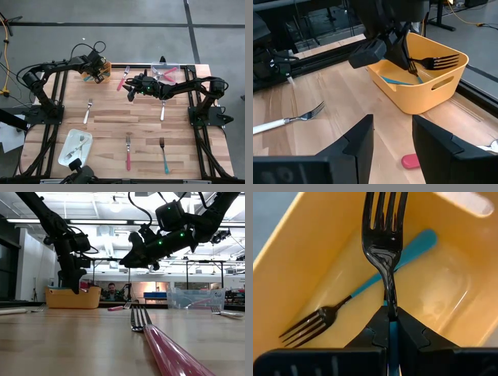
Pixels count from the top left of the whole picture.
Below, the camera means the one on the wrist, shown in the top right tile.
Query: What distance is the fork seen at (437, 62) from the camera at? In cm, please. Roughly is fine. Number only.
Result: 34
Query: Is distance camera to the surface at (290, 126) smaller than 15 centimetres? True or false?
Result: false
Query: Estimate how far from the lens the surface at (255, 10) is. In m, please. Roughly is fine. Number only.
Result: 0.68
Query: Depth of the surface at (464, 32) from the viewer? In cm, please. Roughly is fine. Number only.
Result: 273
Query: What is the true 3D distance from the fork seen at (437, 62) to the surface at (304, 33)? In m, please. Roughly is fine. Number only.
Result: 3.43
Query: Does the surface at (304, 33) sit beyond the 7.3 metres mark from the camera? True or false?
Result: false
